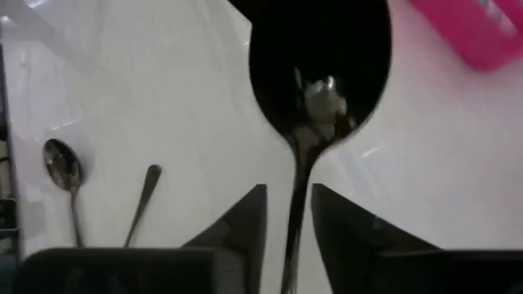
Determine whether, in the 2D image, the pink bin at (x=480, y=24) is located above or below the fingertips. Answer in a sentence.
The pink bin at (x=480, y=24) appears above the fingertips in the 2D image.
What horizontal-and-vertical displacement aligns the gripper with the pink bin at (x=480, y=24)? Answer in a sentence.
Jog 7.9 in to the right and 3.1 in up.
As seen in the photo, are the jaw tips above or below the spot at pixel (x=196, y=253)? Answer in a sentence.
In the photo, the jaw tips are above the spot at pixel (x=196, y=253).
